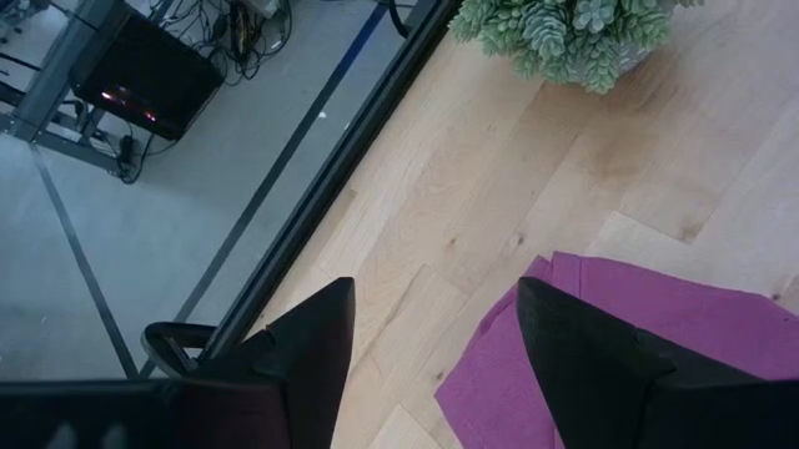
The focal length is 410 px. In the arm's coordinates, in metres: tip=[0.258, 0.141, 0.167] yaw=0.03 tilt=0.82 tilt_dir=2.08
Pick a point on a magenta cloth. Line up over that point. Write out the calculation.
Magenta cloth: pixel (728, 323)
Spot straight below the gripper: (544, 345)
Error right in the picture ≈ 0.091 m
Error up in the picture ≈ 0.003 m
Picture right, in the arm's axes = (cos(yaw), sin(yaw)) = (cos(0.03), sin(0.03)) = (1.000, 0.030)
Picture up, in the arm's axes = (-sin(yaw), cos(yaw)) = (-0.030, 1.000)
Move = error right × picture right + error up × picture up = 0.091 × (1.000, 0.030) + 0.003 × (-0.030, 1.000) = (0.091, 0.006) m
Goal = tip + move = (0.258, 0.141) + (0.091, 0.006) = (0.349, 0.147) m
Distance to move = √(0.091² + 0.006²) = 0.091 m
Lined up already (within 0.02 m)? 0.091 ≥ 0.02, so no
